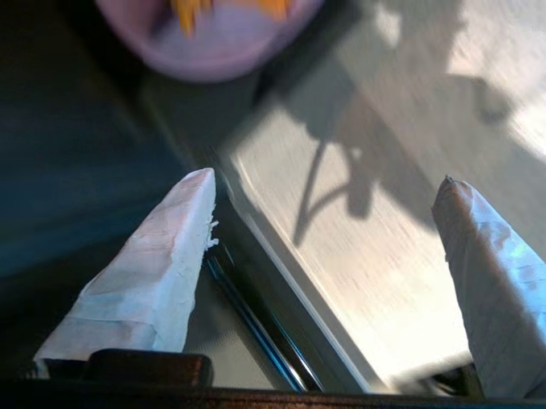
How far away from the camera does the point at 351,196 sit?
272mm

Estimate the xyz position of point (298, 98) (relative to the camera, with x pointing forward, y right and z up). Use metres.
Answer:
(0.273, 0.019, 0.079)

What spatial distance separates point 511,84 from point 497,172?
0.175 ft

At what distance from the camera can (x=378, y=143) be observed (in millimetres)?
254

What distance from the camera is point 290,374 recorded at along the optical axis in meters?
0.346

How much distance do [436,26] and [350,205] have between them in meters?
0.130

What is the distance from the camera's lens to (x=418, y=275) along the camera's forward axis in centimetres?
26.3

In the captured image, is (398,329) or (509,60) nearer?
(509,60)

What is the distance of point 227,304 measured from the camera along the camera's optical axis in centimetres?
35.7

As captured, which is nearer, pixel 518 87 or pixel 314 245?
pixel 518 87

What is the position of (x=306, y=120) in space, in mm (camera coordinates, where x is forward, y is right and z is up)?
(275, 25, 63)

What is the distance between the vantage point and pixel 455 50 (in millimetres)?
220

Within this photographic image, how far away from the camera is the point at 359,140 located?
0.260 metres

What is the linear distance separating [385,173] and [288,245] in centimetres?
10.1

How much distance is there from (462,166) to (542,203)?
52 millimetres

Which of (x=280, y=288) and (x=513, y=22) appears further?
(x=280, y=288)

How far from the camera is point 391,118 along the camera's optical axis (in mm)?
246
